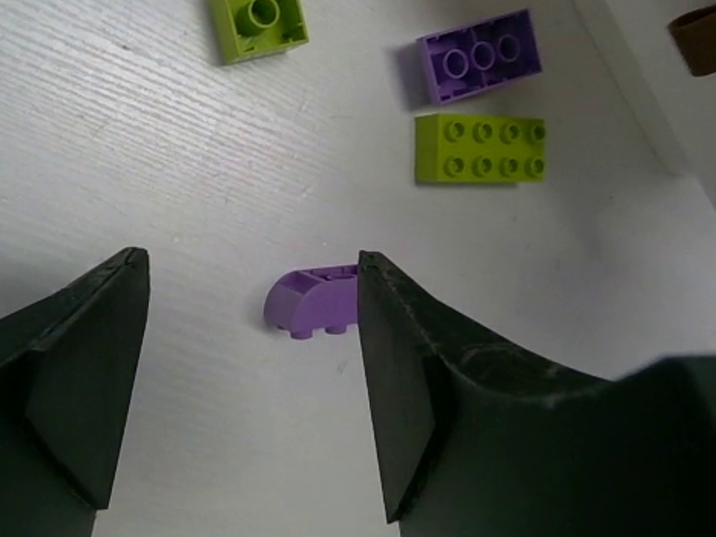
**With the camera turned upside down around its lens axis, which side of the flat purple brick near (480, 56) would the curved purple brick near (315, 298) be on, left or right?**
right

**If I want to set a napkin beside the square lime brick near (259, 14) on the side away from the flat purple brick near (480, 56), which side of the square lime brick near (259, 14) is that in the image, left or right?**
left

